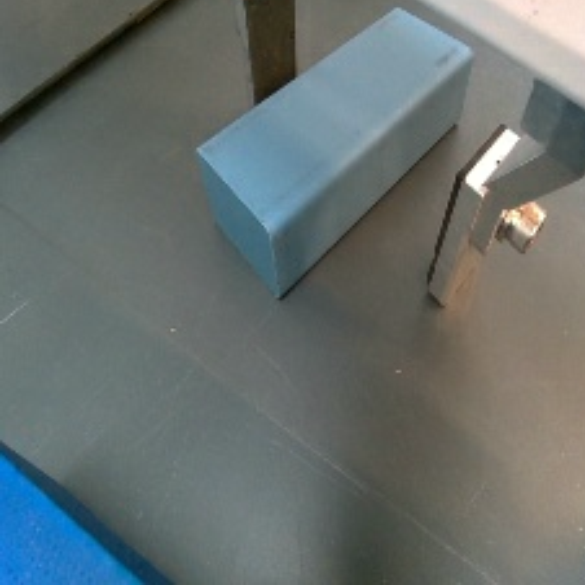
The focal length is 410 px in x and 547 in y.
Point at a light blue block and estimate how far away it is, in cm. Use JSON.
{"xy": [286, 182], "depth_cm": 12.1}
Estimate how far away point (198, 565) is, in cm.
9.6
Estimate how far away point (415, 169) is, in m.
0.16
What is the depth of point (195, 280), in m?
0.14
